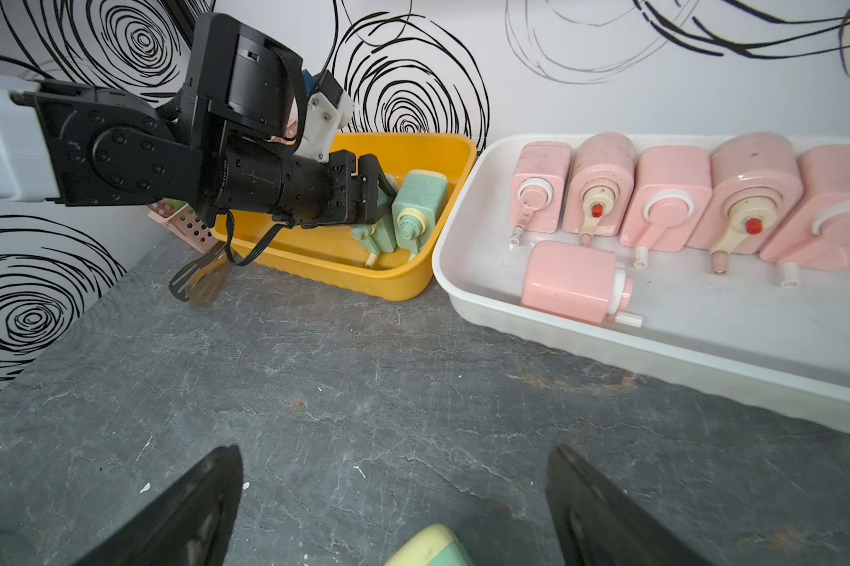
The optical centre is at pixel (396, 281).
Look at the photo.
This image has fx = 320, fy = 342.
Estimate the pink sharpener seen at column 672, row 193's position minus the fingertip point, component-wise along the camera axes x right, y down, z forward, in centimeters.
(24.9, -12.3, 18.8)
